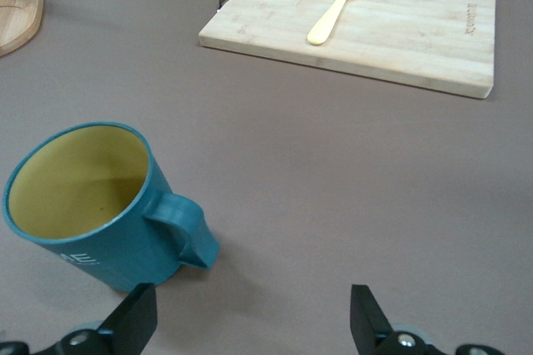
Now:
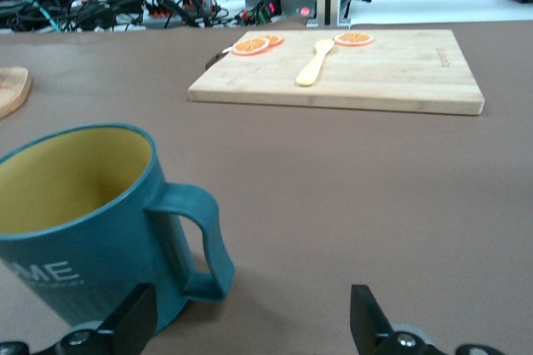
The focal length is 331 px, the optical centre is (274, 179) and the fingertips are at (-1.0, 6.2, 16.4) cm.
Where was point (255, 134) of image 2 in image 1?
[259, 97]
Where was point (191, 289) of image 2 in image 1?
[184, 256]
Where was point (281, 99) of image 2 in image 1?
[290, 57]
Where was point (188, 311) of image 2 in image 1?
[182, 270]
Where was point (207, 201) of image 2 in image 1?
[193, 212]
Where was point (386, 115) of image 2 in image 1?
[391, 88]
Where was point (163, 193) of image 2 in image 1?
[158, 202]
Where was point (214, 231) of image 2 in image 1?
[199, 230]
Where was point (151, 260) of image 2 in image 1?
[150, 245]
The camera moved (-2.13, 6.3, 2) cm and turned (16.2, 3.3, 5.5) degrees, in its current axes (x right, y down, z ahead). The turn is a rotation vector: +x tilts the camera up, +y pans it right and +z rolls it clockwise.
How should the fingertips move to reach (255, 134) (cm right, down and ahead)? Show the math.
In image 1: (259, 97)
Lens distortion: small
Corrected for the turn = (259, 97) rotated by (-16.2, -3.3, -5.5) degrees = (237, 195)
Disparity in y = 195 - 134 = 61 px
Pixels from centre = 195 - 179 = 16 px
Depth = (focal length * move down - pixels from centre * move ahead) / disparity = (331 * 6.3 - 16 * 2) / 61 = (2085.3 - 32) / 61 = 2053.3 / 61 = 33.7 cm
Right of the camera = (x - centre x) * depth / focal length = (255 - 274) * 33.7 / 331 = -1.9 cm
Down from the camera = (y - centre y) * depth / focal length = (134 - 179) * 33.7 / 331 = -4.6 cm
Offset = (right, down, depth) - fingertips = (-1.9, -4.6, 33.7) - (-1.0, 6.2, 16.4) = (-0.9, -10.8, 17.3) cm
Would closing now pinch that exact spot? no
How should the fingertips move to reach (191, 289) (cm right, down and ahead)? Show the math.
In image 1: (184, 256)
Lens distortion: small
Corrected for the turn = (184, 256) rotated by (-16.2, -3.3, -5.5) degrees = (165, 378)
Disparity in y = 378 - 289 = 89 px
Pixels from centre = 378 - 179 = 199 px
Depth = (focal length * move down - pixels from centre * move ahead) / disparity = (331 * 6.3 - 199 * 2) / 89 = (2085.3 - 398) / 89 = 1687.3 / 89 = 19.0 cm
Right of the camera = (x - centre x) * depth / focal length = (191 - 274) * 19.0 / 331 = -4.8 cm
Down from the camera = (y - centre y) * depth / focal length = (289 - 179) * 19.0 / 331 = 6.3 cm
Offset = (right, down, depth) - fingertips = (-4.8, 6.3, 19.0) - (-1.0, 6.2, 16.4) = (-3.8, 0.1, 2.6) cm
Would closing now pinch that exact spot? no
